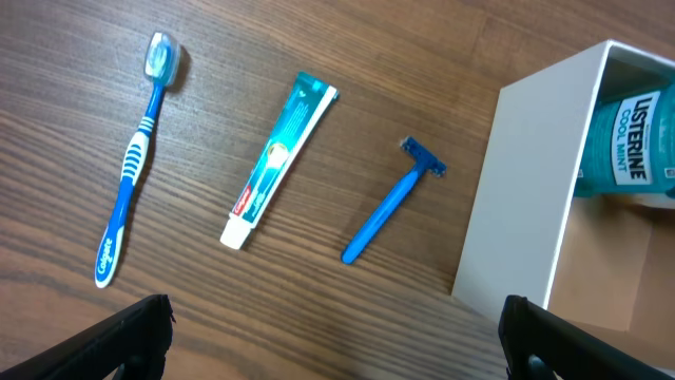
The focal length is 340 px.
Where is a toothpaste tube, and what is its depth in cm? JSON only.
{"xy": [312, 95], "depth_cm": 26.2}
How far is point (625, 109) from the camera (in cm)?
21.9
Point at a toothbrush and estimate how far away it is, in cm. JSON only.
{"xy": [162, 56], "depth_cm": 23.5}
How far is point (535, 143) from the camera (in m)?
0.230
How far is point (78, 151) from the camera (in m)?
0.246
